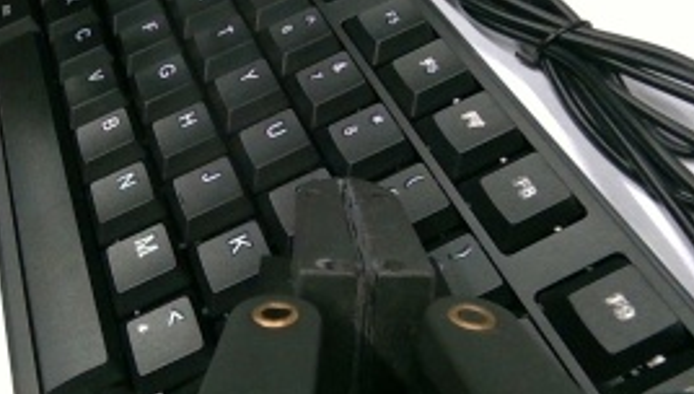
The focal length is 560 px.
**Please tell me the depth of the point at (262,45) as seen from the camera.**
The point at (262,45) lies at roughly 15.3 cm from the camera.

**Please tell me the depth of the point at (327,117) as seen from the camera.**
The point at (327,117) lies at roughly 13.7 cm from the camera.

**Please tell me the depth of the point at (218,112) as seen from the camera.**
The point at (218,112) lies at roughly 14.4 cm from the camera.

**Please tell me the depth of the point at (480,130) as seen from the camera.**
The point at (480,130) lies at roughly 12.7 cm from the camera.

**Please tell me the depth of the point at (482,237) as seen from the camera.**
The point at (482,237) lies at roughly 11.9 cm from the camera.

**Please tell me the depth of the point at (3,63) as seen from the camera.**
The point at (3,63) lies at roughly 15.8 cm from the camera.

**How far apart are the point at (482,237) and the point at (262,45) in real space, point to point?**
distance from the point at (482,237) to the point at (262,45) is roughly 7.9 cm

